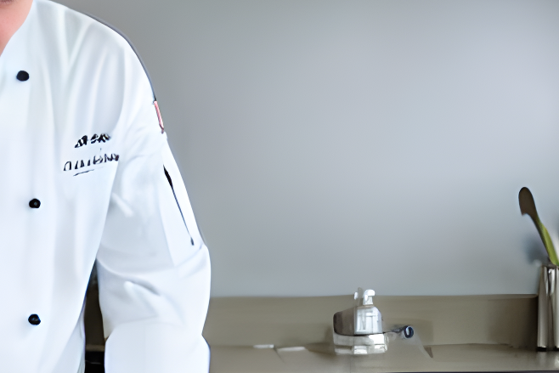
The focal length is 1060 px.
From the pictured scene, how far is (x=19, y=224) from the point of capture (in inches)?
55.5

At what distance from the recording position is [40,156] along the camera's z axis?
143 cm

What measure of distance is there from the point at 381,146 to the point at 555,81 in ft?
1.78

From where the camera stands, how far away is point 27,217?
142 cm

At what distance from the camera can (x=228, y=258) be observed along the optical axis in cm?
311

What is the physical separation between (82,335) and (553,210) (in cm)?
193

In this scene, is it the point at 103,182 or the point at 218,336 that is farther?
the point at 218,336

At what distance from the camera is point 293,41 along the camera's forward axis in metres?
3.11

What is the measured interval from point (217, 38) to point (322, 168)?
1.59 feet

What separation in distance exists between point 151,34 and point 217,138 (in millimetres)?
354

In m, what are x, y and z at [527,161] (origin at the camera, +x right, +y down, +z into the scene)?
(0.72, -0.07, 3.19)

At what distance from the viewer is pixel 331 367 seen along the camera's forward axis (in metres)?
2.66

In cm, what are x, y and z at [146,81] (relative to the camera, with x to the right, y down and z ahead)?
(-20, -16, 160)

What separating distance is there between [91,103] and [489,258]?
1.93 metres

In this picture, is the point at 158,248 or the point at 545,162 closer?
the point at 158,248

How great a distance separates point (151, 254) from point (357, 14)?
1.72 metres

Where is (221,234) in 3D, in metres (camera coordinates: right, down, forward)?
(-0.17, 0.14, 3.10)

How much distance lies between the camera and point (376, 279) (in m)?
3.16

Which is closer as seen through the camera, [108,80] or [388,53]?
[108,80]

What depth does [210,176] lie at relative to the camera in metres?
3.10

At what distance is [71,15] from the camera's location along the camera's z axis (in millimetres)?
1562
